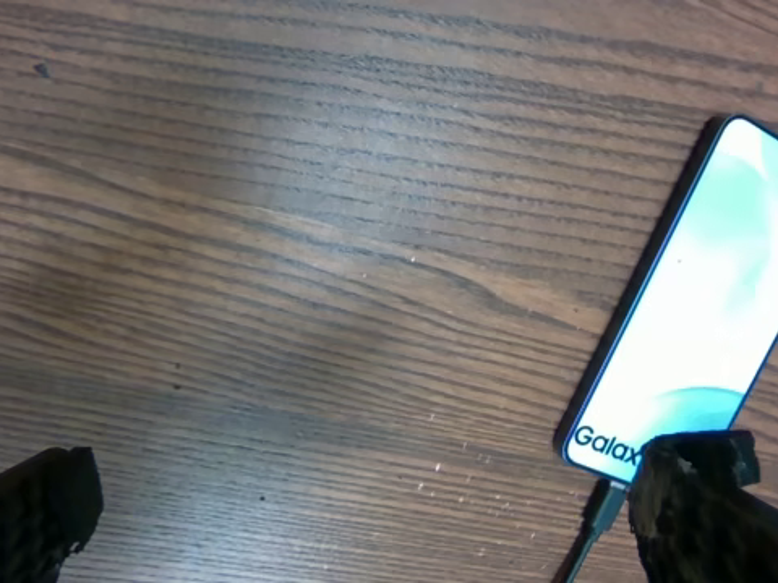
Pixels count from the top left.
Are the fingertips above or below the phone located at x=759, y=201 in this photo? In the photo, the fingertips are below the phone located at x=759, y=201.
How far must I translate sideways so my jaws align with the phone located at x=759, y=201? Close to 6.8 in to the right.
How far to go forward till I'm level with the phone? About 5.5 in along the axis.
